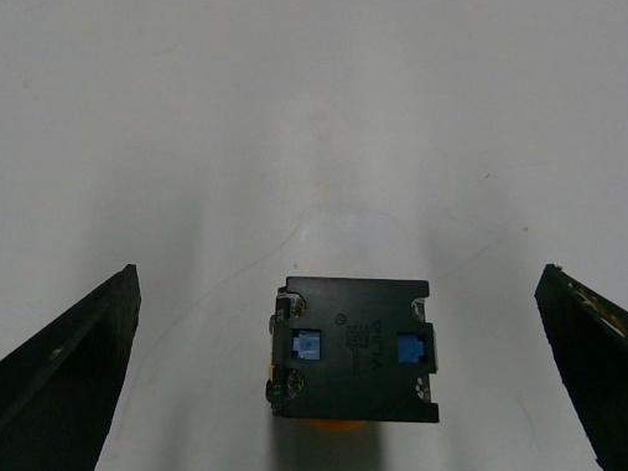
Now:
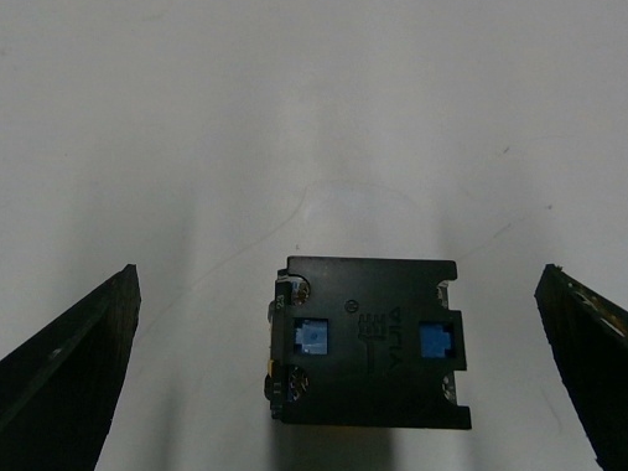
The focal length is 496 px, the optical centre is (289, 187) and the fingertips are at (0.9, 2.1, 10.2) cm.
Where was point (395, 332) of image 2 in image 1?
[377, 341]
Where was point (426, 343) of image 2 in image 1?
[403, 351]
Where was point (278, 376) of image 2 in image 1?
[277, 379]
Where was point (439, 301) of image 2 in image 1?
[414, 315]
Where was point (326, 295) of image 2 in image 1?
[319, 309]
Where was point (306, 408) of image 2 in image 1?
[302, 404]
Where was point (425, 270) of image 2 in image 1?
[402, 289]
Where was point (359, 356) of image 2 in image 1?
[347, 361]
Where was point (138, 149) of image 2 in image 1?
[149, 174]
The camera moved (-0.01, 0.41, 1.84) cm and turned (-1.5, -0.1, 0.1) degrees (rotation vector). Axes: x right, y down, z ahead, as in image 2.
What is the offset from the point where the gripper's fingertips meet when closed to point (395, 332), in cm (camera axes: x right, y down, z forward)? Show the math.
Match in image 1: (377, 341)
Lens distortion: small
Without the rotation = (377, 341) rotated by (1.5, 0.1, -0.1) degrees = (377, 327)
Parallax in x = 377 − 395 = -18 px
Pixels from centre = 377 − 289 = 88 px
Depth = (focal length × move right − pixels from centre × move ahead) / parallax = (496 × (-0.01) − 88 × 1.84) / (-18) = (-4.96 − 161.92) / (-18) = -166.88 / (-18) = 9.3 cm
Right of the camera = (x − centre x) × depth / focal length = (395 − 289) × 9.3 / 496 = 2.0 cm
Down from the camera = (y − centre y) × depth / focal length = (332 − 187) × 9.3 / 496 = 2.7 cm
Offset = (right, down, depth) − fingertips = (2.0, 2.7, 9.3) − (0.9, 2.1, 10.2) = (1.1, 0.6, -0.9) cm
Is that point where the fingertips would close? yes
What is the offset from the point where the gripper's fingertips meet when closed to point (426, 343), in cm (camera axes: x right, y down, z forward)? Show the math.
Match in image 1: (403, 351)
Lens distortion: small
Without the rotation = (403, 351) rotated by (1.5, 0.1, -0.1) degrees = (403, 337)
Parallax in x = 403 − 426 = -23 px
Pixels from centre = 403 − 289 = 114 px
Depth = (focal length × move right − pixels from centre × move ahead) / parallax = (496 × (-0.01) − 114 × 1.84) / (-23) = (-4.96 − 209.76) / (-23) = -214.72 / (-23) = 9.3 cm
Right of the camera = (x − centre x) × depth / focal length = (426 − 289) × 9.3 / 496 = 2.6 cm
Down from the camera = (y − centre y) × depth / focal length = (343 − 187) × 9.3 / 496 = 2.9 cm
Offset = (right, down, depth) − fingertips = (2.6, 2.9, 9.3) − (0.9, 2.1, 10.2) = (1.7, 0.8, -0.9) cm
Is that point where the fingertips would close? yes
